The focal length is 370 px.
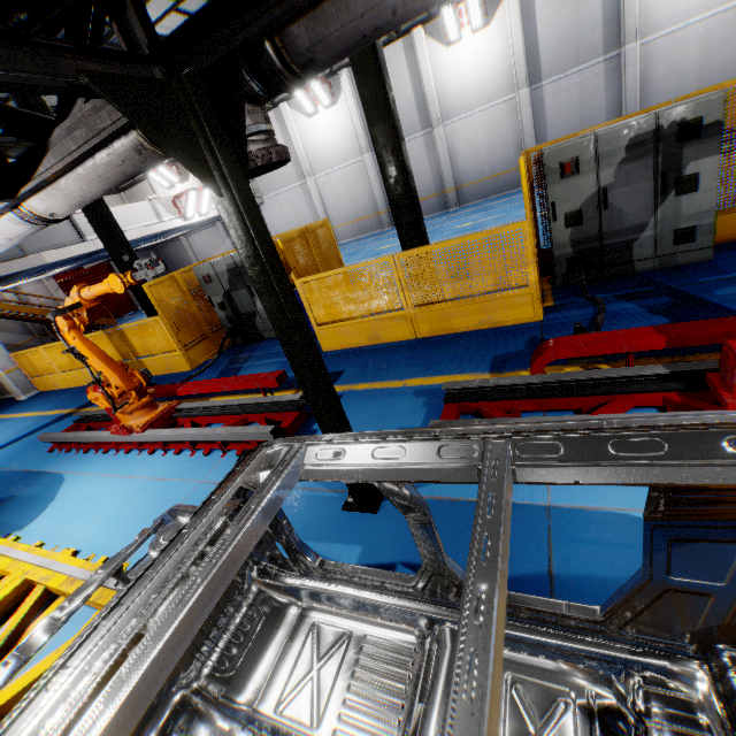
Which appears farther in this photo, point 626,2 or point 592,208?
point 626,2

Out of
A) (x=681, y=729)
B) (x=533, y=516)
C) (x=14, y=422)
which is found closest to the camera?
(x=681, y=729)

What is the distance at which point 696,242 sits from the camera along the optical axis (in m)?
5.48

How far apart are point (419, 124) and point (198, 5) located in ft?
35.1

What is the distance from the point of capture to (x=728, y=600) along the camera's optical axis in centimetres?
130

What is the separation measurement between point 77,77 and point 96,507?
5.08 metres

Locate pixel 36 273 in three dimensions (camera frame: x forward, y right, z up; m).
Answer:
(15.84, -14.28, 4.08)

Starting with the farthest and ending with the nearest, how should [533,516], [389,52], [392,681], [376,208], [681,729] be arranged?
[376,208], [389,52], [533,516], [392,681], [681,729]

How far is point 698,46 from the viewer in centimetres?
1423

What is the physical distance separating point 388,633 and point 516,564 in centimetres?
103

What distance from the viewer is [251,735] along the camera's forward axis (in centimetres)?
179

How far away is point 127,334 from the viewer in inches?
373

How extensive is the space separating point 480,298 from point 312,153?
19986mm

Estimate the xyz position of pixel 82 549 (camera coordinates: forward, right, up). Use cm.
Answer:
(426, -331, -210)

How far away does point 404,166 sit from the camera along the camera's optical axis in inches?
238

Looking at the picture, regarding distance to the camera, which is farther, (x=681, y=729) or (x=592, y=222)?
(x=592, y=222)

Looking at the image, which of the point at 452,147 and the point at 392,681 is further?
the point at 452,147

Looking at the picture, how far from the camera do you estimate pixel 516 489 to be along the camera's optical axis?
10.1 feet

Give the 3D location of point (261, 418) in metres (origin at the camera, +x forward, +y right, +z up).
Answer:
(5.34, -1.54, -0.73)

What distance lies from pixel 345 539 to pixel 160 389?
16.5ft

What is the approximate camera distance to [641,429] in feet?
2.86

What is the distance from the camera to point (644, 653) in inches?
61.9

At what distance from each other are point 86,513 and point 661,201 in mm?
9168
